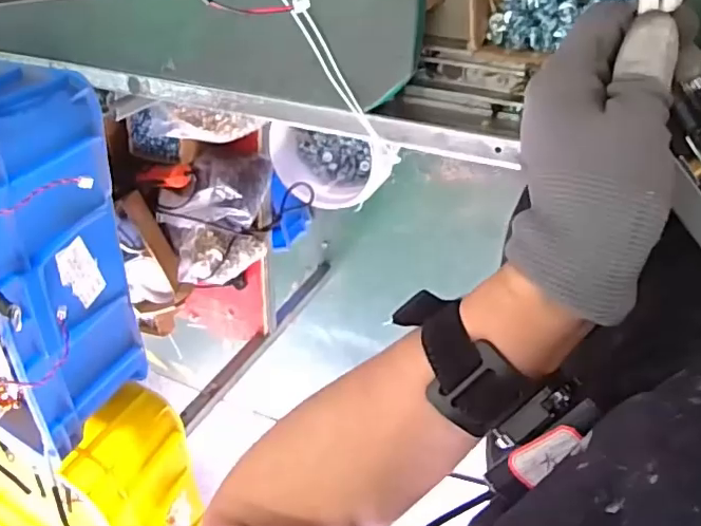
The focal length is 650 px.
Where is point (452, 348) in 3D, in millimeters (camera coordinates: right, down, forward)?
(41, 35, 260)

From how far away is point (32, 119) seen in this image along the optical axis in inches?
23.12

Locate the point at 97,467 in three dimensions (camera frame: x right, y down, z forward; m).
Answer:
(-0.321, 0.265, 0.750)

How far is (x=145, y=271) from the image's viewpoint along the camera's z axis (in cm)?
122.7

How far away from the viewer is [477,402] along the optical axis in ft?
0.84

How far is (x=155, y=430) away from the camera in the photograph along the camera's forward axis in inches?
33.69

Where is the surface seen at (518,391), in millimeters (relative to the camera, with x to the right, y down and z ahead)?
(66, 54, 254)

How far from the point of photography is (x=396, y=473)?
283 mm

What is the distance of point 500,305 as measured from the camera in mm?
251

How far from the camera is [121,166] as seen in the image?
3.790 feet

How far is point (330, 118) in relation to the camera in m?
0.52

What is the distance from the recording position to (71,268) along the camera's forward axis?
0.68m
